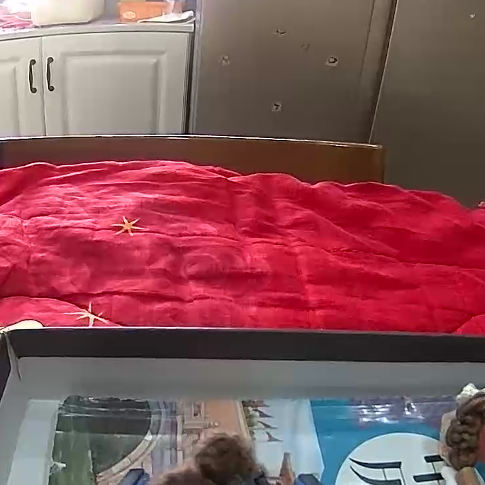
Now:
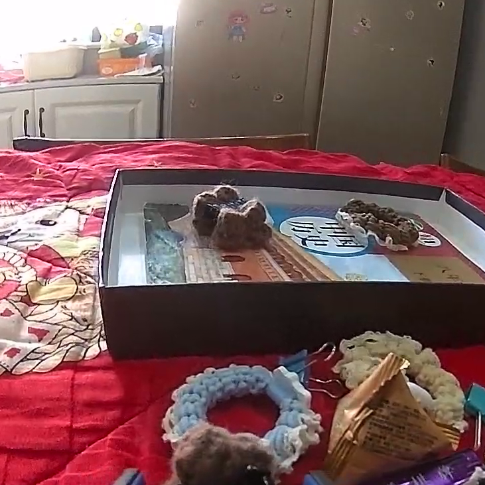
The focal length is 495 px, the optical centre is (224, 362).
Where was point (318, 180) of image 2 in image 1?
[421, 345]
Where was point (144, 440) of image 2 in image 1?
out of view
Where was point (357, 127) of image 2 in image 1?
[423, 104]
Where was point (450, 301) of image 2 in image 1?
out of view
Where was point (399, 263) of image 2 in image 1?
out of view
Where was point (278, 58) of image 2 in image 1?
[335, 13]
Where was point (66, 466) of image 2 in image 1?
out of view
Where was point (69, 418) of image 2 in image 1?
out of view
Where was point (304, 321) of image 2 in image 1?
out of view
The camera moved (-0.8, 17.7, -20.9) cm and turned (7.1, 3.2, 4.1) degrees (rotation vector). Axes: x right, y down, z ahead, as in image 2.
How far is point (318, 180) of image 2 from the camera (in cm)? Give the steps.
Same point in image 1: (421, 345)
Lens distortion: too large to triangulate
Estimated depth: about 42.0 cm
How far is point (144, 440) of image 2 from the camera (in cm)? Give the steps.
Same point in image 1: out of view, so can't triangulate
Estimated depth: about 20.3 cm
